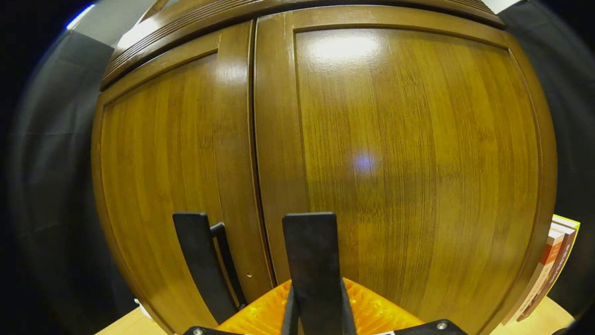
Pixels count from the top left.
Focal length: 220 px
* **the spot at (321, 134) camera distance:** 14.8 cm.
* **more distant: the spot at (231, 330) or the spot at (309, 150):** The spot at (309, 150).
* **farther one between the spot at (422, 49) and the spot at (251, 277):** The spot at (251, 277).
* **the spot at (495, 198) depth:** 12.0 cm.
